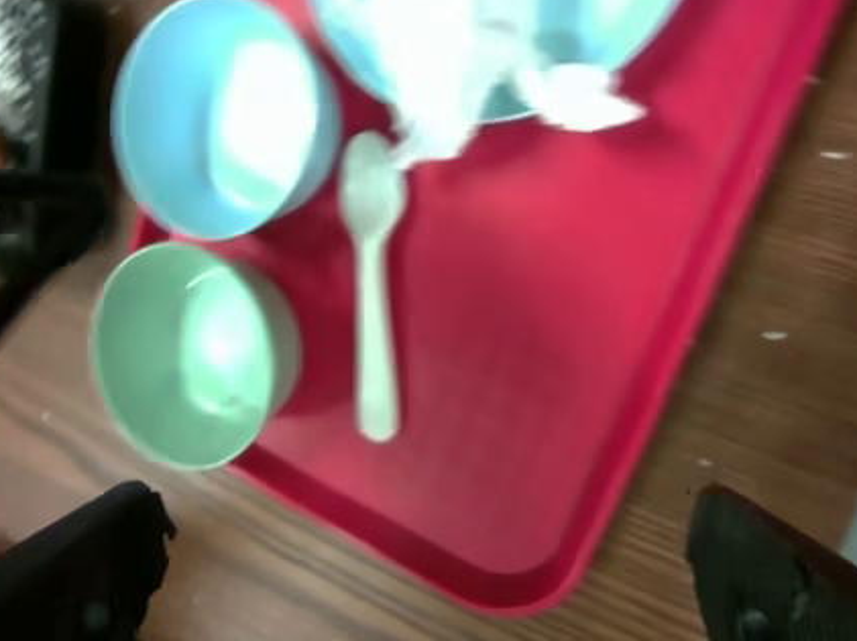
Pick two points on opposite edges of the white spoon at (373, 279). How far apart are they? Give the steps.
True size ≈ 16.0 cm
Opposite edges: (373, 133), (373, 440)
Apparent size = 440 - 133 = 307 px
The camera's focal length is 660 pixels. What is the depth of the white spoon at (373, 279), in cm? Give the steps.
Distance = focal length * true size / apparent size = 660 * 16.0 / 307 = 34.4 cm
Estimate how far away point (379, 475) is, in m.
0.361
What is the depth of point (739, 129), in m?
0.282
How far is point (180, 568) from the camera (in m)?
0.421
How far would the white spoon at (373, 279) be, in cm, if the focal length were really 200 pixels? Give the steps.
Distance = focal length * true size / apparent size = 200 * 16.0 / 307 = 10.4 cm
